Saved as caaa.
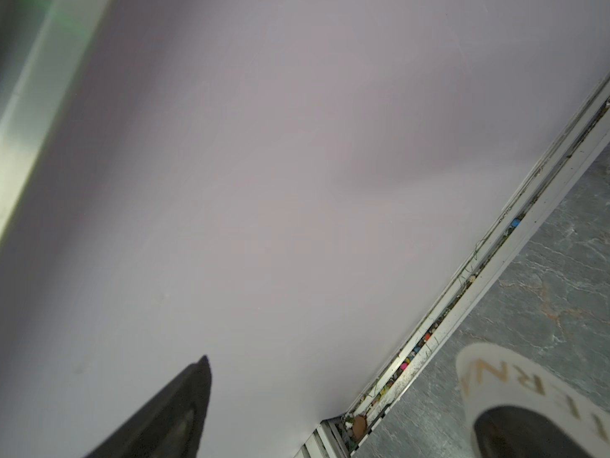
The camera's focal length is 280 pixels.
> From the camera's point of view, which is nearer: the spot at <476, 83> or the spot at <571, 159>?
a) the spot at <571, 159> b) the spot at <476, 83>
b) the spot at <476, 83>
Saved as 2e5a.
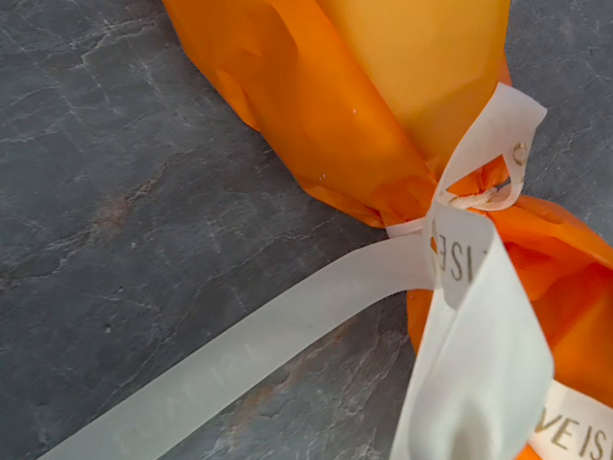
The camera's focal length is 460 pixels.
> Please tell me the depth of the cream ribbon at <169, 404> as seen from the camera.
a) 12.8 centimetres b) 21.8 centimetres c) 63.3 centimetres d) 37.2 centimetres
b) 21.8 centimetres
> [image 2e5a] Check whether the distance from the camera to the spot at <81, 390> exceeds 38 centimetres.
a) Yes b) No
b) No
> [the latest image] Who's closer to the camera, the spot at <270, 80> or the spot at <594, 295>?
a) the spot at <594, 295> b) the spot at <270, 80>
a) the spot at <594, 295>
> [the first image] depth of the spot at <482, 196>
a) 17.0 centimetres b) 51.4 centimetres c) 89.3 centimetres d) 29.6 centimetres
d) 29.6 centimetres
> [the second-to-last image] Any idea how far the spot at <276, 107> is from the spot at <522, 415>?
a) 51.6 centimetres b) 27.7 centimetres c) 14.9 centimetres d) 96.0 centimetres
c) 14.9 centimetres
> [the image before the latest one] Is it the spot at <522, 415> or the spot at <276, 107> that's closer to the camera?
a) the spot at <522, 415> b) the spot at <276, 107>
a) the spot at <522, 415>
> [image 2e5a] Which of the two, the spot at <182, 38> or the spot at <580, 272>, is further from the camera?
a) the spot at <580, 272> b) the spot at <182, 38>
b) the spot at <182, 38>
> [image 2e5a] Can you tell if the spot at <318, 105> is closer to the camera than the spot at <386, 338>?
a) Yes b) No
a) Yes
